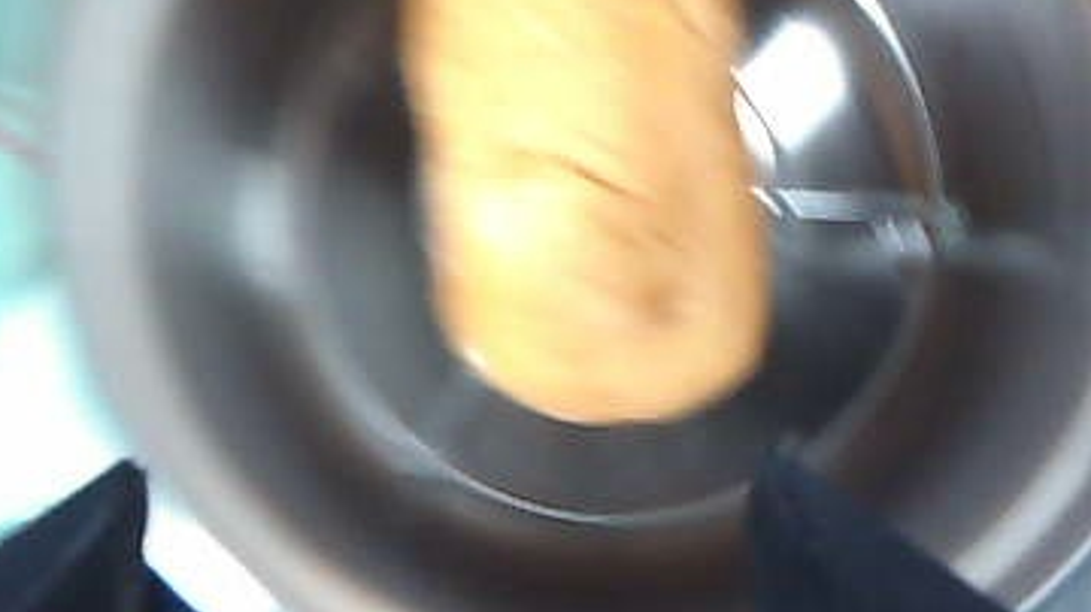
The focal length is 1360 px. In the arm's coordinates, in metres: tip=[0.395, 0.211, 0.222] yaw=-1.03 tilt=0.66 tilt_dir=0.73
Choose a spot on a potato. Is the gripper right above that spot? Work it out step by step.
Potato: pixel (574, 13)
Going straight down, the gripper lands at: (520, 528)
Error right in the image ~ 0.010 m
Error up in the image ~ 0.067 m
Image right, in the arm's axes = (cos(yaw), sin(yaw)) = (cos(-1.03), sin(-1.03)) = (0.515, -0.857)
Image up, in the arm's axes = (-sin(yaw), cos(yaw)) = (0.857, 0.515)
Move = error right * image right + error up * image up = 0.010 * (0.515, -0.857) + 0.067 * (0.857, 0.515) = (0.063, 0.026) m
Goal = tip + move = (0.395, 0.211) + (0.063, 0.026) = (0.458, 0.237) m
Length of the move = sqrt(0.063**2 + 0.026**2) = 0.068 m
Lined up (within 0.02 m)? 0.068 >= 0.02, so no
